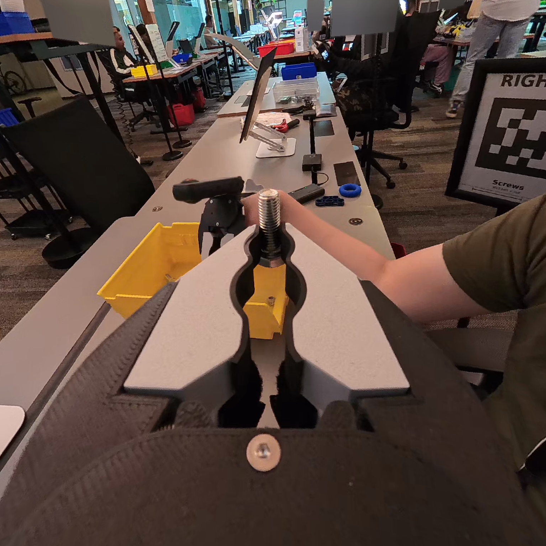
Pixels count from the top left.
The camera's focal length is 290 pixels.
Operator: What distance separates the bolt located at 269,221 from the camera? Give it in m. Format: JSON
Robot: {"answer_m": 0.125}
Operator: Nearer to camera: point 165,146, or point 296,346? Format: JSON
Robot: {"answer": "point 296,346"}
Operator: How much more depth does point 183,151 have than point 18,226? Give it in m. Format: JSON
Robot: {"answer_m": 1.212}
